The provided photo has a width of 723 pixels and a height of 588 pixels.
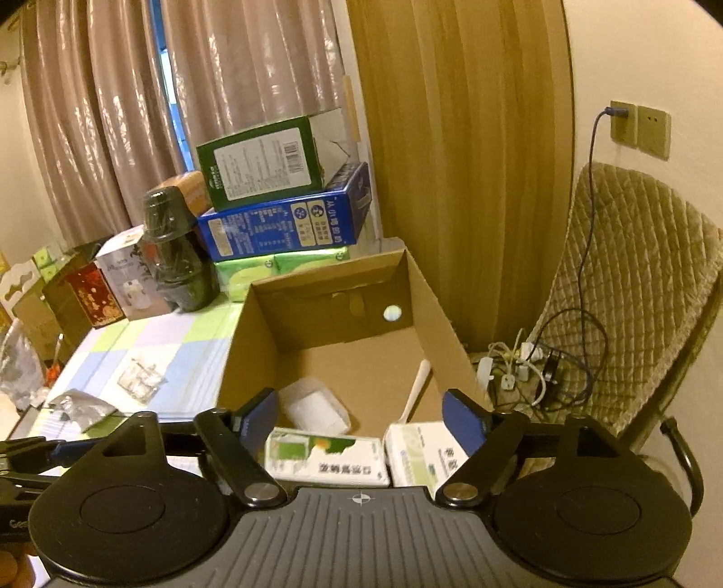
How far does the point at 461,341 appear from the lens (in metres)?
0.967

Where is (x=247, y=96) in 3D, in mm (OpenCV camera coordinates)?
(-501, -966, 1224)

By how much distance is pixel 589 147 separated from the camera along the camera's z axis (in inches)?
23.09

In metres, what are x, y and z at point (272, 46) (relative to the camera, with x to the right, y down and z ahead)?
(-0.374, -1.128, 1.071)

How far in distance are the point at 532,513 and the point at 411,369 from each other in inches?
15.63

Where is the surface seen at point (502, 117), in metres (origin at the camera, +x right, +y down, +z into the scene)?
(0.312, -0.430, 0.609)

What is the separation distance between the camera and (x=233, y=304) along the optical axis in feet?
2.127

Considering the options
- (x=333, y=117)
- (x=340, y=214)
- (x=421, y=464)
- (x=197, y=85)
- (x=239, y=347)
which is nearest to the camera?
(x=421, y=464)

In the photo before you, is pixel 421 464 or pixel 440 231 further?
pixel 440 231

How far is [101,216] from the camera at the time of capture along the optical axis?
1.426 m

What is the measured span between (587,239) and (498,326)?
0.409 meters

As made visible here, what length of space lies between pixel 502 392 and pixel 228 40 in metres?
1.686

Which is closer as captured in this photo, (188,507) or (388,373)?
(188,507)

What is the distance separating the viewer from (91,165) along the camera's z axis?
1228 millimetres

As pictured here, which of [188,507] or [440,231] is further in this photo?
[440,231]

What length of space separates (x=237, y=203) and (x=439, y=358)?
1.340ft

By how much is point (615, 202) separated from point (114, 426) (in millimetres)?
985

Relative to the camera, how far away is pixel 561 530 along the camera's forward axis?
0.041 metres

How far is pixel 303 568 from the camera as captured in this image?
3.9 centimetres

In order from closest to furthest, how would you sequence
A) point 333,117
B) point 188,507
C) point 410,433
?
point 188,507 < point 410,433 < point 333,117

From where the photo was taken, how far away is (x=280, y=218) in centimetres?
52.7

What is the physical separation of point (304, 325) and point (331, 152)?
304 mm

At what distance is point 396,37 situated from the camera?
0.506 m
